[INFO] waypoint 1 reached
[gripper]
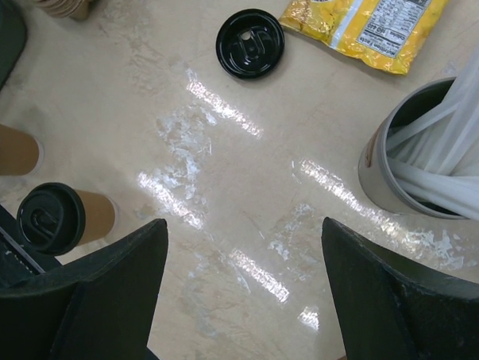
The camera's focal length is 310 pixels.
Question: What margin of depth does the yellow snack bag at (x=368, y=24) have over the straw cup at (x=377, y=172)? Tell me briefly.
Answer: 0.105 m, approximately.

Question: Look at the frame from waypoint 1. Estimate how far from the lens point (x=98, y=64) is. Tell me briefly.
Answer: The depth is 0.486 m.

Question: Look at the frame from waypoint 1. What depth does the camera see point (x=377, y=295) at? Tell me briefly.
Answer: 0.084 m or so.

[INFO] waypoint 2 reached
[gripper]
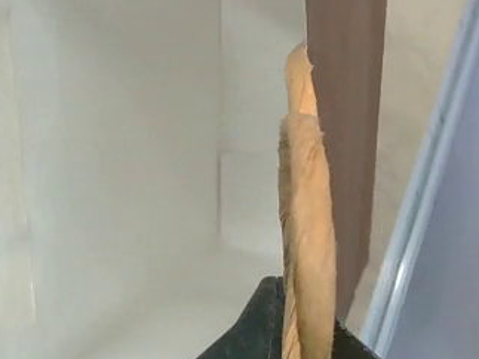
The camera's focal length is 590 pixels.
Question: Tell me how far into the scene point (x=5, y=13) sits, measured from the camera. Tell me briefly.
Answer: Its depth is about 0.199 m.

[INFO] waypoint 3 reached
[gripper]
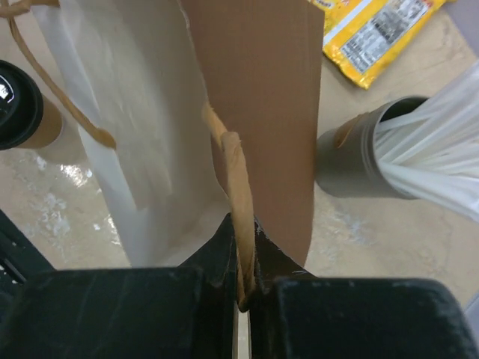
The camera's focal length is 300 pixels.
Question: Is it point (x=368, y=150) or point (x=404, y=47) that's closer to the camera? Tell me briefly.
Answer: Should be point (x=368, y=150).

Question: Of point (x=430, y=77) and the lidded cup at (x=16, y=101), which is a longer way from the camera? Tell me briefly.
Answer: That would be point (x=430, y=77).

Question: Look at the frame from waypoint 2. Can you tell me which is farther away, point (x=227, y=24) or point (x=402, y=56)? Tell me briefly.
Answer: The farther one is point (x=402, y=56).

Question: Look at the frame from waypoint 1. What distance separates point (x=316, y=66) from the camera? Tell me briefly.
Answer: It's about 0.403 m away.

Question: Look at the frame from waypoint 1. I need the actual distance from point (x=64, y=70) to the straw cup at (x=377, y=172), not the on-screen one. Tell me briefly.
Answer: Close to 0.491 m.

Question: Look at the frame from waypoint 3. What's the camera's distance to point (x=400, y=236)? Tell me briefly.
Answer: I'd say 0.455 m.

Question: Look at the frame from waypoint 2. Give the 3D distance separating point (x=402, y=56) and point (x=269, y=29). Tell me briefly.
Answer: Straight line: 0.273 m.

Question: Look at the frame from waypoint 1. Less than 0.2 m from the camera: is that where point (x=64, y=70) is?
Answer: Nope

